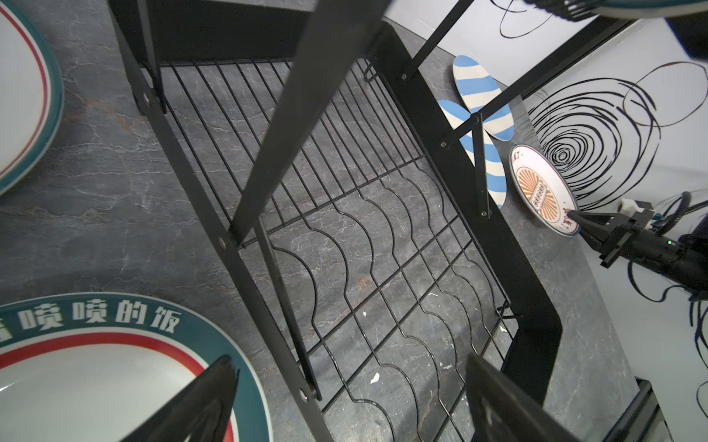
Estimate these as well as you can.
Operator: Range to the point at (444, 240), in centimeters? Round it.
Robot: It's 33 centimeters away.
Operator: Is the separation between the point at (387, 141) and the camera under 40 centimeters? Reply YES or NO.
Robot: YES
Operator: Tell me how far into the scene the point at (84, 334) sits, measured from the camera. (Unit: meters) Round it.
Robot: 0.14 meters.
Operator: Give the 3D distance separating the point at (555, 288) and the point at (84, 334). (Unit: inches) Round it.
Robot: Approximately 24 inches.
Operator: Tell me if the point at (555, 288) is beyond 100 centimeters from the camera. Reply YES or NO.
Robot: NO
